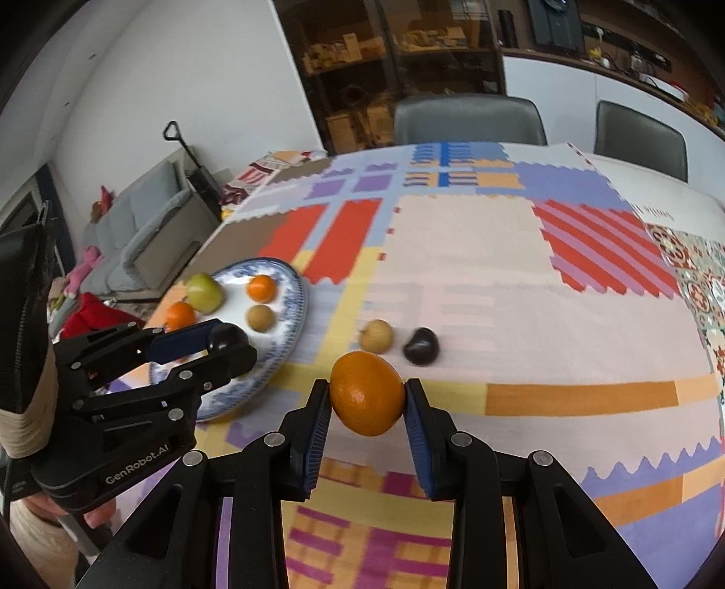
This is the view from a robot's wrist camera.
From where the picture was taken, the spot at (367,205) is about 38.7 centimetres away.
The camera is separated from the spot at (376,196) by 40.1 centimetres.
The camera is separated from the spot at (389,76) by 90.8 centimetres.
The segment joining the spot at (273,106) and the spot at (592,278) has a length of 176.2 centimetres.
